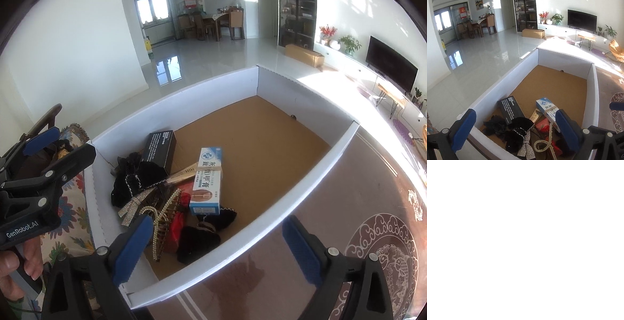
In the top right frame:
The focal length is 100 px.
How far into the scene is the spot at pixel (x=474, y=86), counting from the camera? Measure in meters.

1.265 meters

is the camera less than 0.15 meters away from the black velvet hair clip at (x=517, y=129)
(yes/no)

no

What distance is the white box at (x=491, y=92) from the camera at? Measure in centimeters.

31.0 centimeters

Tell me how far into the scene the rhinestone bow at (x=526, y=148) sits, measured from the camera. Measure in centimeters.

18.6 centimeters

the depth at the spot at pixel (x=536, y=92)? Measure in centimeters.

39.9 centimeters

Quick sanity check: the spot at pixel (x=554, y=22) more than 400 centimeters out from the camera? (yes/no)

no

